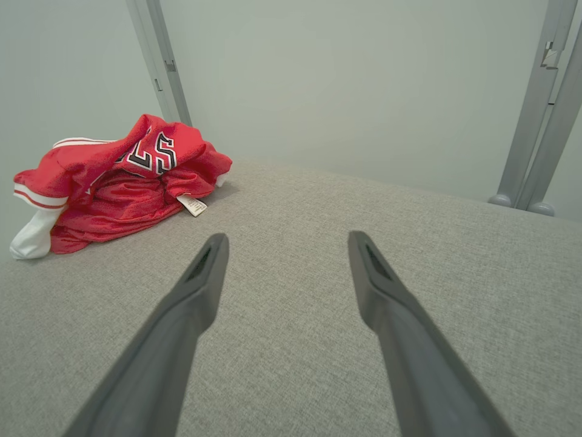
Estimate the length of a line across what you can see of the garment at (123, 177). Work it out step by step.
True size ~ 20.1 cm
Edge pixels: (34, 206), (215, 149)
Size in pixels = sqrt((215 - 34)**2 + (206 - 149)**2) = 190 px
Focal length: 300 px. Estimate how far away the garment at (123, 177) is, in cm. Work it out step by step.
Depth = focal length * true size / size in pixels = 300 * 20.1 / 190 = 31.7 cm
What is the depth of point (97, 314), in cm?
25.5
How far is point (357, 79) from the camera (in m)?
0.630
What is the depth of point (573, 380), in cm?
15.7
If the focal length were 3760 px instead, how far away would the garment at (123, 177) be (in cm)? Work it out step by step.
Depth = focal length * true size / size in pixels = 3760 * 20.1 / 190 = 397.8 cm
